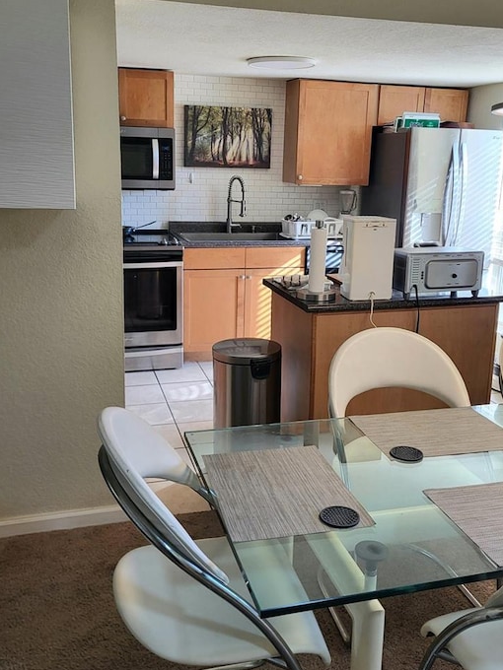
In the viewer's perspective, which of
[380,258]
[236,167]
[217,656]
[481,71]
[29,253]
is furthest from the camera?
[236,167]

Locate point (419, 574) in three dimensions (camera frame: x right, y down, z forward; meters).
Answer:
(0.34, 0.49, 1.33)

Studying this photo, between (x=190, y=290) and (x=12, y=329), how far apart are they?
2.23 metres

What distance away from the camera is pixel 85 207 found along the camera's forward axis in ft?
7.84

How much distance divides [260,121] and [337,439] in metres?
3.70

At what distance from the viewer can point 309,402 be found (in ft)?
9.47

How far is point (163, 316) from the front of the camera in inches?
179

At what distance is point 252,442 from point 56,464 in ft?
3.53

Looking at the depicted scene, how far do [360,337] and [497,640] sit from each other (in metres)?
1.11

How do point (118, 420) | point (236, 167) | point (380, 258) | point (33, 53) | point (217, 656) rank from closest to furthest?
1. point (217, 656)
2. point (118, 420)
3. point (33, 53)
4. point (380, 258)
5. point (236, 167)

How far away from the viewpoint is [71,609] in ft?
7.23

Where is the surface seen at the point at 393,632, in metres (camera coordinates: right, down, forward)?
(0.45, 0.95, 2.10)

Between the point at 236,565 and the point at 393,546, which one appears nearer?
the point at 393,546

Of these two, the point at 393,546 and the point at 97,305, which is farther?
the point at 97,305

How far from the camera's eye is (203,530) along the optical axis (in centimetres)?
266

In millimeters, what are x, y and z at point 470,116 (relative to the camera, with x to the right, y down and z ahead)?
(1728, -1720, 4969)

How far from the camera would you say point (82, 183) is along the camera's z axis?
2364 millimetres

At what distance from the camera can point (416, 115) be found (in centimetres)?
452

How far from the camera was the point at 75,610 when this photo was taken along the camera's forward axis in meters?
2.20

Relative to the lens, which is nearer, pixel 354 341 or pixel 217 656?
pixel 217 656

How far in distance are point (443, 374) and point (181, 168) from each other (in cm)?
327

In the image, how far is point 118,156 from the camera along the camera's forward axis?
2395 mm

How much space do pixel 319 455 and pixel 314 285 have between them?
49.1 inches
